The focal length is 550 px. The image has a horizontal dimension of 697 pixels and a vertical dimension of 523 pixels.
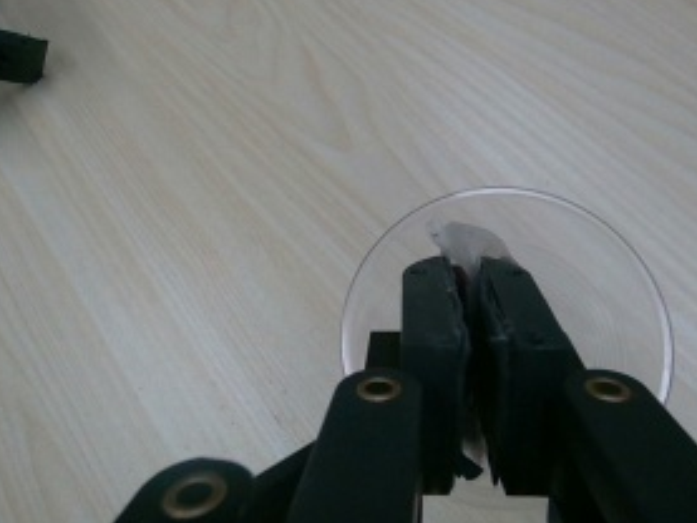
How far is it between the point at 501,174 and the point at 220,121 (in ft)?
0.443

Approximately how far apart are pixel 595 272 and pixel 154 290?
0.182 metres

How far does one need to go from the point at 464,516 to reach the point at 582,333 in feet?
0.262

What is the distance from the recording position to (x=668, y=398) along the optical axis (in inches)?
7.30

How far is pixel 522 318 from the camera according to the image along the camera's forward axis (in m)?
0.082

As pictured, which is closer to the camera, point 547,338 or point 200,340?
point 547,338

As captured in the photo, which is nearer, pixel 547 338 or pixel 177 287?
pixel 547 338

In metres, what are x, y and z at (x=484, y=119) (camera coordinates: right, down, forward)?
(0.062, -0.065, 0.243)

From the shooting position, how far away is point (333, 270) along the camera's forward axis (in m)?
0.229

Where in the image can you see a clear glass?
(627,270)

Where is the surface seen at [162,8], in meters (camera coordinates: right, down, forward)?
(-0.098, -0.135, 0.305)

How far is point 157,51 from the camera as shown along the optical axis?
0.963ft

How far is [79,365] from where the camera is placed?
23.5 cm

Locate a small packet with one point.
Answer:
(461, 237)

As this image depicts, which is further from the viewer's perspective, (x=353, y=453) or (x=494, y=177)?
(x=494, y=177)

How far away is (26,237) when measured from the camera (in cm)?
26.4

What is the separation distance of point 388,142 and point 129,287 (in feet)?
0.421

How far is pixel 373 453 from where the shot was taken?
2.38 inches

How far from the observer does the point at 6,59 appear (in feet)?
0.916
